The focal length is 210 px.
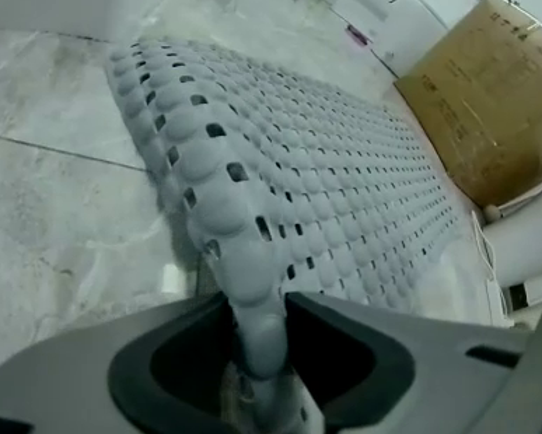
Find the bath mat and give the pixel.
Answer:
[331,174]

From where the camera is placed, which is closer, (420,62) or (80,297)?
(80,297)

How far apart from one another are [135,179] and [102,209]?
26mm

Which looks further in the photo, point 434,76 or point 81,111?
point 434,76

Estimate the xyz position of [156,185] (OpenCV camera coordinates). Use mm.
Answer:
(-70, -18, 118)

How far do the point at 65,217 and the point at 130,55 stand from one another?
5.41 inches

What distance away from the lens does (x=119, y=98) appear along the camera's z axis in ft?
0.388

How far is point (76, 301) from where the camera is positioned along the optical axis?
0.077 metres

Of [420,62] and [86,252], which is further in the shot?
[420,62]

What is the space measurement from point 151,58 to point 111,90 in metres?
0.040

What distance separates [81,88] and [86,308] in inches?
6.21

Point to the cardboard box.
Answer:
(507, 97)

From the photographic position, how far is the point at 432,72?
0.622 meters

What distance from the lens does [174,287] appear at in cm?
10.6

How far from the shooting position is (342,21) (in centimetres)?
122.8

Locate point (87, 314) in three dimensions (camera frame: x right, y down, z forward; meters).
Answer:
(-0.088, 0.050, 0.078)

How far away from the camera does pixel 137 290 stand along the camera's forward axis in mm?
96

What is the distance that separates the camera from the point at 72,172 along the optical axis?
0.309ft

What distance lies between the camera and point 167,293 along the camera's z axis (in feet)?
0.336
